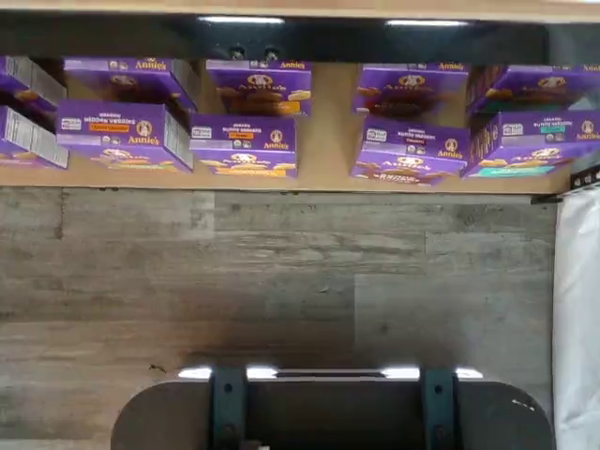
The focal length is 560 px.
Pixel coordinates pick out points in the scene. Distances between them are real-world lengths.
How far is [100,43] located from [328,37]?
0.127 m

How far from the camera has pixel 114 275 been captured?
0.980 metres

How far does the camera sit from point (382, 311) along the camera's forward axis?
978 millimetres

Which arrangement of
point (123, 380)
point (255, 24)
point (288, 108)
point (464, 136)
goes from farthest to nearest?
point (123, 380) > point (288, 108) > point (464, 136) > point (255, 24)

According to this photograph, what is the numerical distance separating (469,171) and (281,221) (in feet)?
1.064

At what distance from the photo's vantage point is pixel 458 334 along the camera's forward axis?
0.977m

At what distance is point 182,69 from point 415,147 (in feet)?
1.115

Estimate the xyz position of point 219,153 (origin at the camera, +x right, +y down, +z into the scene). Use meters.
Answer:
(-0.116, -0.107, 0.742)

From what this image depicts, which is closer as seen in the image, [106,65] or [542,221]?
[106,65]

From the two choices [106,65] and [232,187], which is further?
[232,187]

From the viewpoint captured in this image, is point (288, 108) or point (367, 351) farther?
point (367, 351)

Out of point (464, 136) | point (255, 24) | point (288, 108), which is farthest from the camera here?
point (288, 108)

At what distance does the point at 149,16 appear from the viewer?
0.286m

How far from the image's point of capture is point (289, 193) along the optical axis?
0.975 metres

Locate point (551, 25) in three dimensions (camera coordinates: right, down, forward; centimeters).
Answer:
(12.3, -10.6, 28.7)

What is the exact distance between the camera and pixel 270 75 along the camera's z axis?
0.737m

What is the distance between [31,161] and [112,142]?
0.729 ft

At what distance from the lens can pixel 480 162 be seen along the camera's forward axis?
81.1 cm

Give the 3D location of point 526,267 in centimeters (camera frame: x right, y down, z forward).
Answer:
(37.7, 5.6, 98.1)

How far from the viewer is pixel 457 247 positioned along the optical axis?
0.983 meters

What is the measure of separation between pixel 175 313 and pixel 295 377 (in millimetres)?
379

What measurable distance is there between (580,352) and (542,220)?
0.743 feet

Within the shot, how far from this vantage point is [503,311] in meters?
0.978
